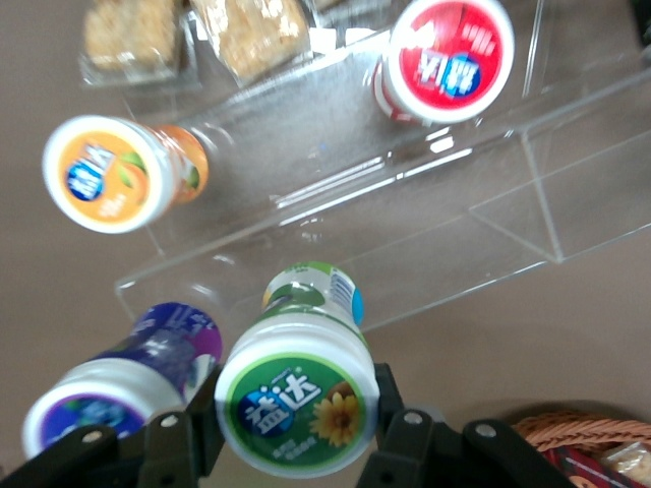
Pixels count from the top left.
depth of the green gum at (x=296, y=408)
1. 35 millimeters
2. 125 millimeters
3. 66 millimeters
4. 18 millimeters
Answer: 2.
depth of the spot at pixel (x=283, y=372)
1. 123 millimeters
2. 199 millimeters
3. 321 millimeters
4. 518 millimeters
Answer: 1.
depth of the spot at pixel (x=288, y=327)
1. 79 millimeters
2. 210 millimeters
3. 129 millimeters
Answer: 3.
depth of the spot at pixel (x=243, y=207)
1. 354 millimeters
2. 509 millimeters
Answer: 1.
